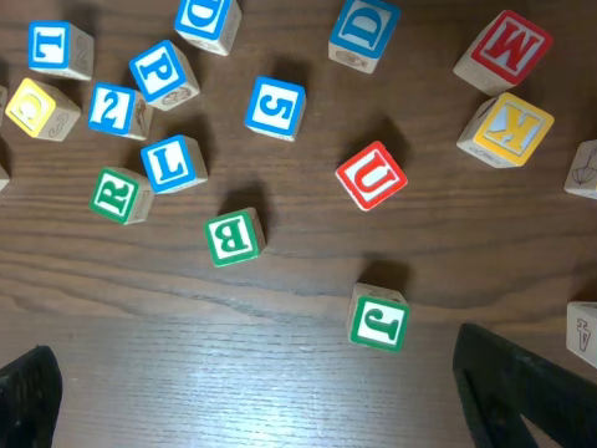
The left/right displacement of the wooden block at (161, 67) relative to the tool tip is 5.2 cm to the left.
Looking down the gripper's axis, the fingertips are behind the wooden block at (161, 67) by 19.3 cm.
